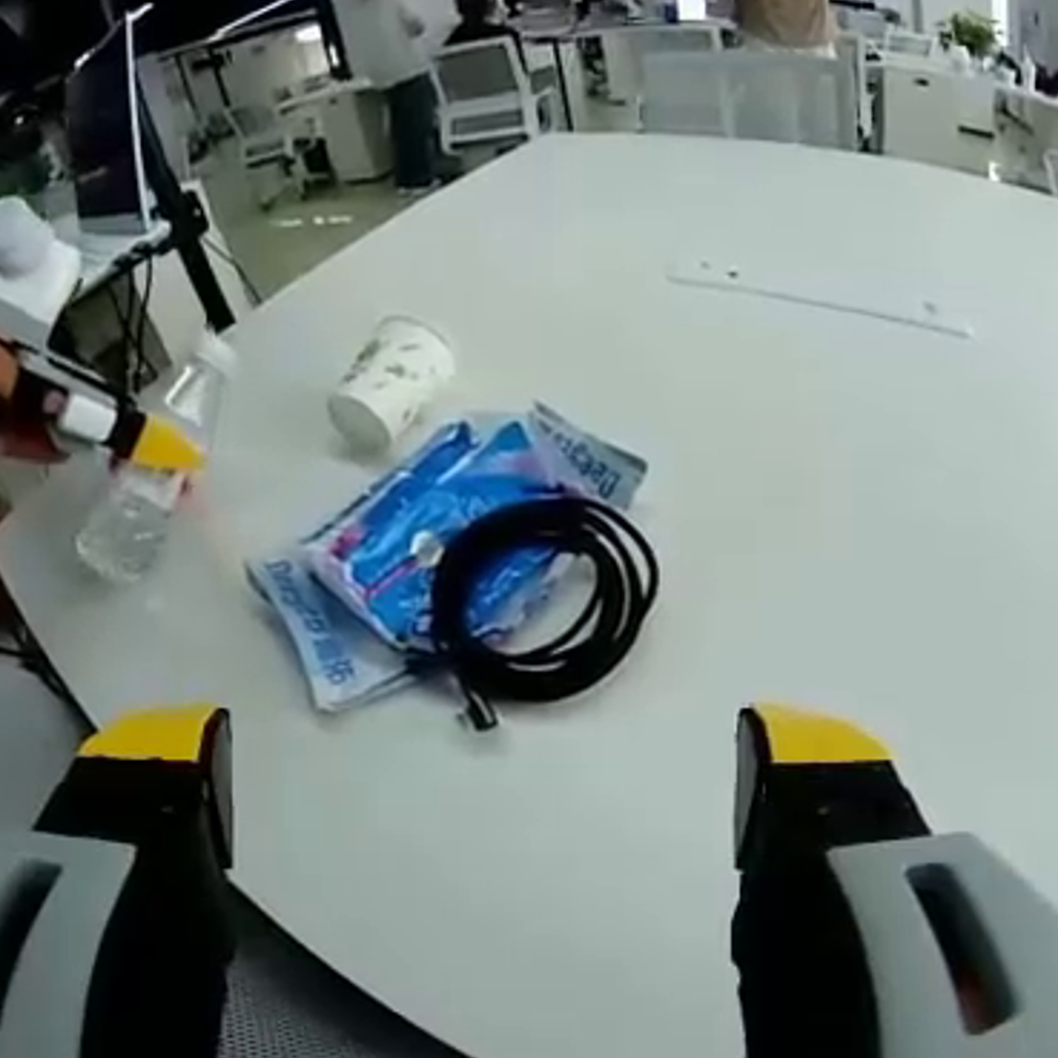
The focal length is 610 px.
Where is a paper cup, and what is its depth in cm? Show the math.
Position in the image: (402, 368)
Edges: (341, 434), (432, 331)
Apparent size = √((432 − 341)² + (434 − 331)²) = 137 px
Real size ≈ 9.7 cm
Depth = focal length × real size ÷ apparent size = 610 × 9.7 ÷ 137 = 43.2 cm
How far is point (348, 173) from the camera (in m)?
4.21
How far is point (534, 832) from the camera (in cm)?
21.2
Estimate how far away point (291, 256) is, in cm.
325.8
